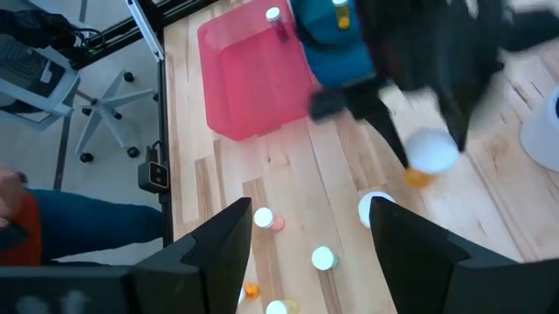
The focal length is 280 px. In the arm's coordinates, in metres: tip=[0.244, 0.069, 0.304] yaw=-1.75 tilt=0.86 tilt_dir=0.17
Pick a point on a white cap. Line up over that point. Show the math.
White cap: at (263, 215)
Spot straight below the gripper: (374, 265)
Error right in the picture: about -0.132 m
Error up in the picture: about 0.065 m
Picture right, in the arm's axes = (cos(yaw), sin(yaw)) = (cos(-1.75), sin(-1.75)) = (-0.178, -0.984)
Picture up, in the arm's axes = (-sin(yaw), cos(yaw)) = (0.984, -0.178)
Move = error right * picture right + error up * picture up = -0.132 * (-0.178, -0.984) + 0.065 * (0.984, -0.178) = (0.087, 0.118) m
New position = tip + move = (0.244, 0.069) + (0.087, 0.118) = (0.331, 0.187) m
Length of the move = sqrt(0.087^2 + 0.118^2) = 0.147 m
Already lined up (within 0.02 m)? 0.147 >= 0.02, so no
